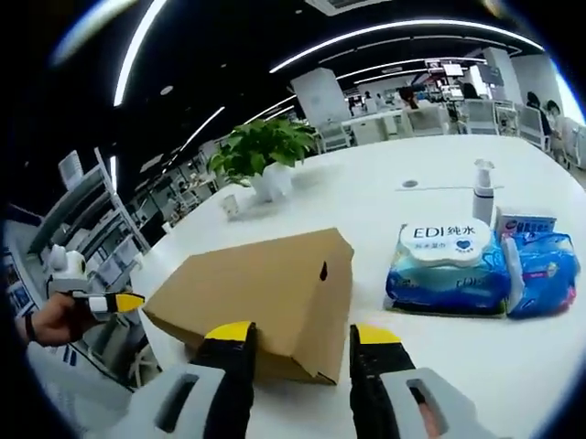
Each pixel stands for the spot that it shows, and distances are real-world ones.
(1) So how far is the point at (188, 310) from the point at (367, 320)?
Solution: Roughly 19.8 cm.
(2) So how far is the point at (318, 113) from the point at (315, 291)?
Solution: Roughly 552.8 cm.
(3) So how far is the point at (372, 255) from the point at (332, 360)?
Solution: Roughly 17.9 cm.
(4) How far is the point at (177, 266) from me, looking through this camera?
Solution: 58.3 cm from the camera.
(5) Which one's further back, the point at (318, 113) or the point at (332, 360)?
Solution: That's the point at (318, 113).
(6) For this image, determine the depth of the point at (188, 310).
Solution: Around 16.6 cm.
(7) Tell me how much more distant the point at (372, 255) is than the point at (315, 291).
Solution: About 15.0 cm further away.
